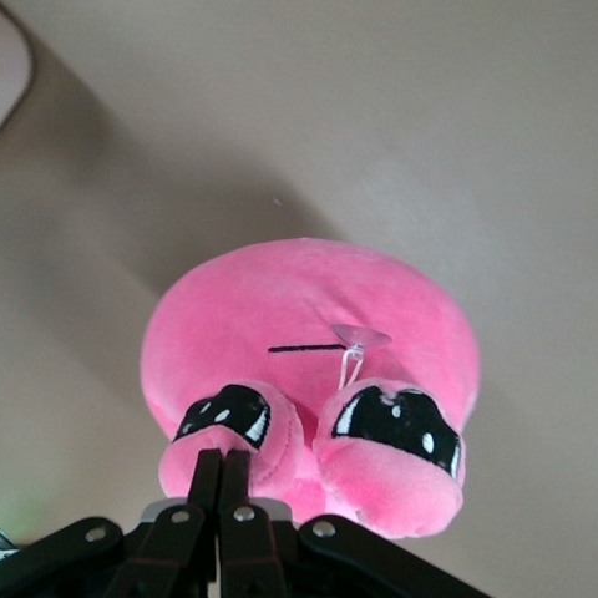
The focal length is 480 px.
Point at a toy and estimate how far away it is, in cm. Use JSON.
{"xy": [315, 355], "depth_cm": 21.0}
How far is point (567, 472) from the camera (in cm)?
54.2
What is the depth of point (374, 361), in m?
0.211
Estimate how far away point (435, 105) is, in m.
0.466
